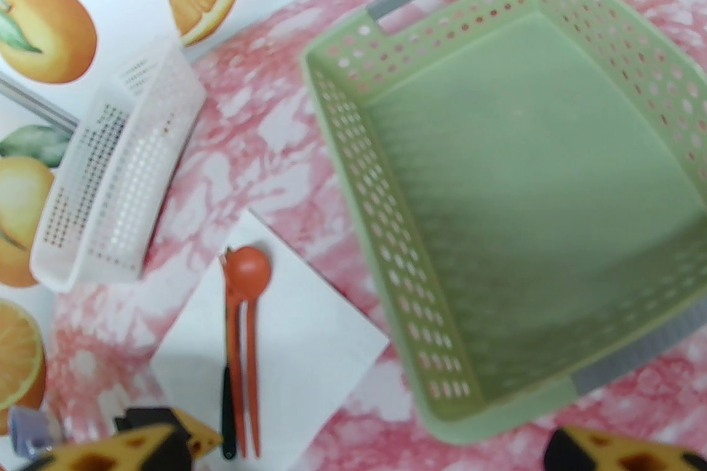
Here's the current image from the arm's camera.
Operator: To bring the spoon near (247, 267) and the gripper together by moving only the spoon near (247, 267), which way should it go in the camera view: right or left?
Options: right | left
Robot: right
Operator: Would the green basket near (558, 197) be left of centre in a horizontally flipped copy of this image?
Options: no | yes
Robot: yes
